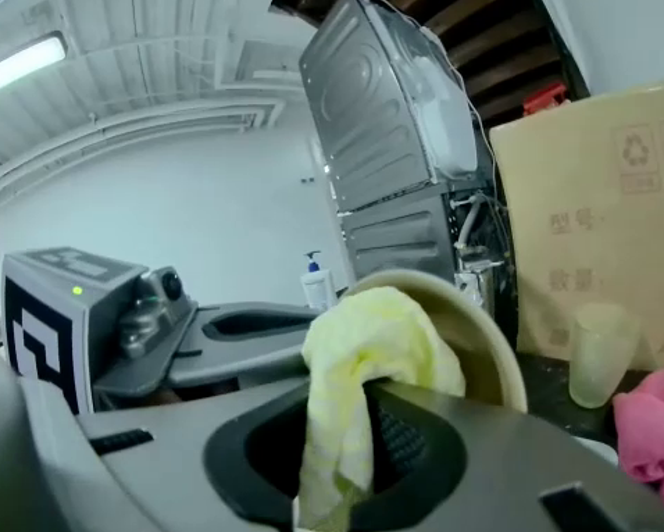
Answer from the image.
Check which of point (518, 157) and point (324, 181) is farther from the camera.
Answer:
point (324, 181)
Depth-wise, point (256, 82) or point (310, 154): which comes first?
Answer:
point (256, 82)
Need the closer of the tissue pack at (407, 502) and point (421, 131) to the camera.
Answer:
not in the image
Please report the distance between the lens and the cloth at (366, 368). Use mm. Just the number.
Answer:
87
